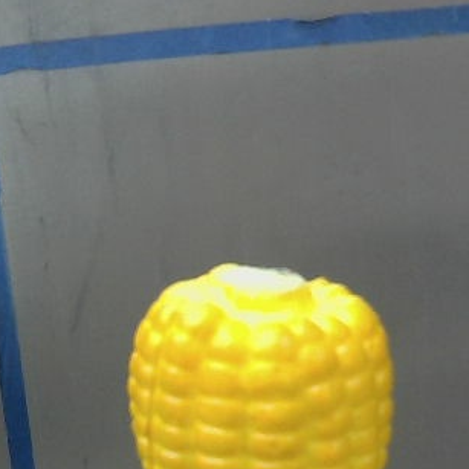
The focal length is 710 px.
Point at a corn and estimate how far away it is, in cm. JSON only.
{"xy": [261, 370], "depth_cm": 11.3}
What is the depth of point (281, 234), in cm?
26.7
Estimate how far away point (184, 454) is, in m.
0.12
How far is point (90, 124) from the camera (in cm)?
26.3
